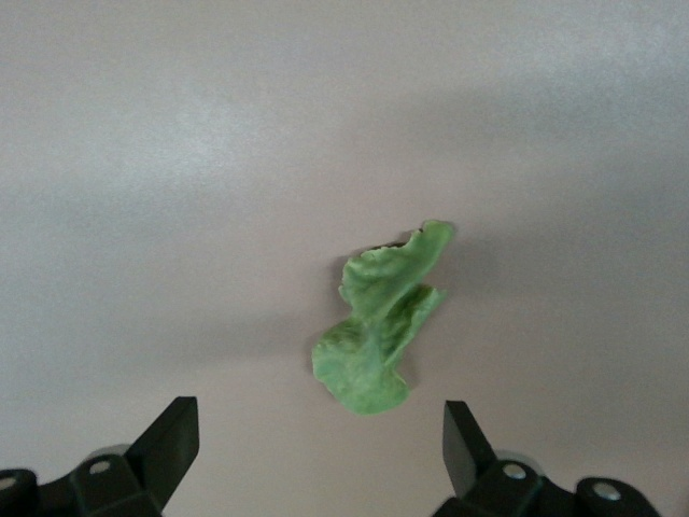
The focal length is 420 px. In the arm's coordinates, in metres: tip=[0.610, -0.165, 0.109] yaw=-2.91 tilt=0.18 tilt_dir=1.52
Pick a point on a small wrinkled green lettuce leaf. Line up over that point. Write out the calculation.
Small wrinkled green lettuce leaf: at (379, 335)
Where the gripper would land: (340, 314)
Error right in the picture ≈ 0.025 m
Error up in the picture ≈ 0.000 m
Picture right, in the arm's axes = (cos(yaw), sin(yaw)) = (cos(-2.91), sin(-2.91)) = (-0.973, -0.230)
Picture up, in the arm's axes = (-sin(yaw), cos(yaw)) = (0.230, -0.973)
Move = error right × picture right + error up × picture up = 0.025 × (-0.973, -0.230) + 0.000 × (0.230, -0.973) = (-0.024, -0.006) m
New position = tip + move = (0.610, -0.165) + (-0.024, -0.006) = (0.586, -0.171) m
Distance to move = √((-0.024)² + (-0.006)²) = 0.025 m
Lined up to begin with (within 0.02 m)? 0.025 ≥ 0.02, so no
